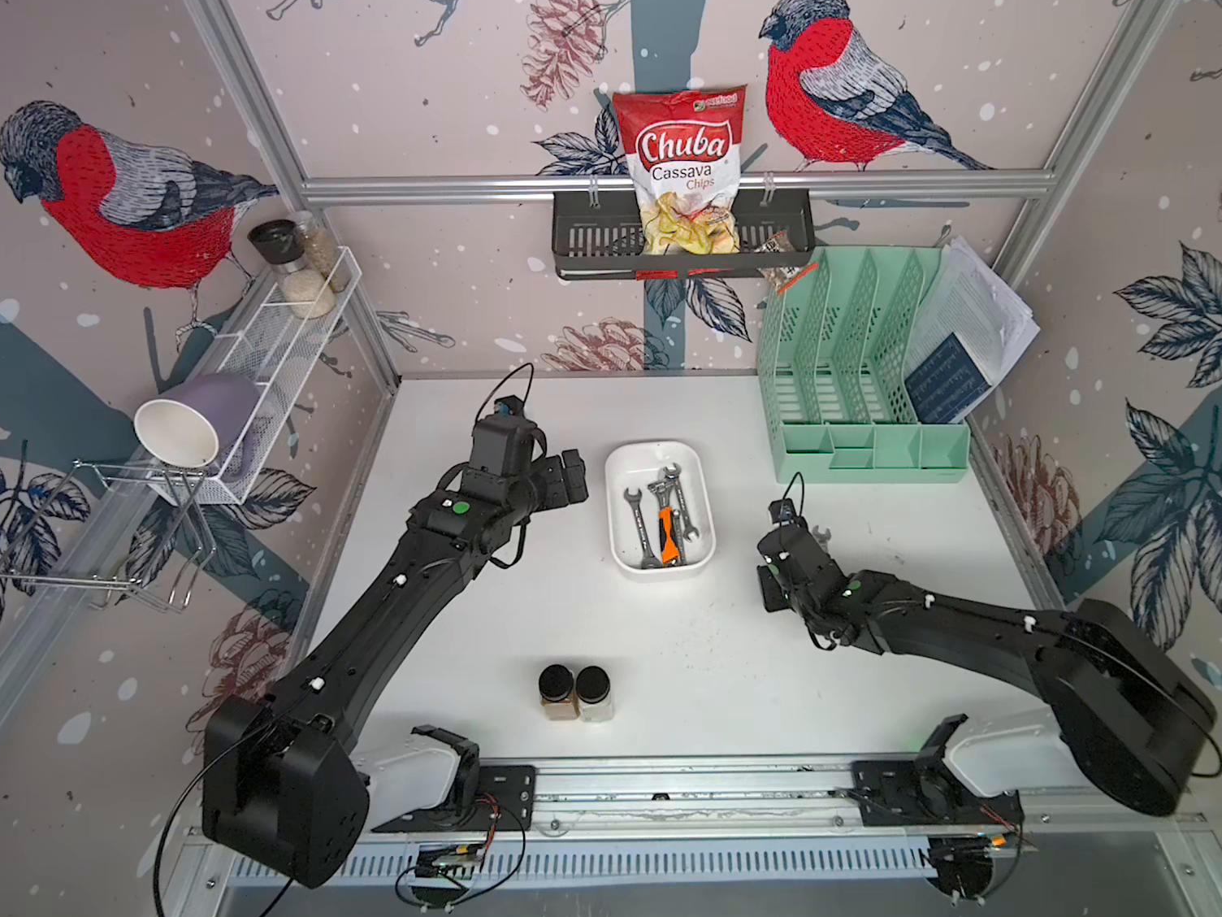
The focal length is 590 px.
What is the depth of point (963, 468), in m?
1.044
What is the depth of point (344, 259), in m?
0.903
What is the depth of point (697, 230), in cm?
88.5
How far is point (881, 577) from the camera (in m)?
0.658
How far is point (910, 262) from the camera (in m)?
1.065
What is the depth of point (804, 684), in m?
0.844
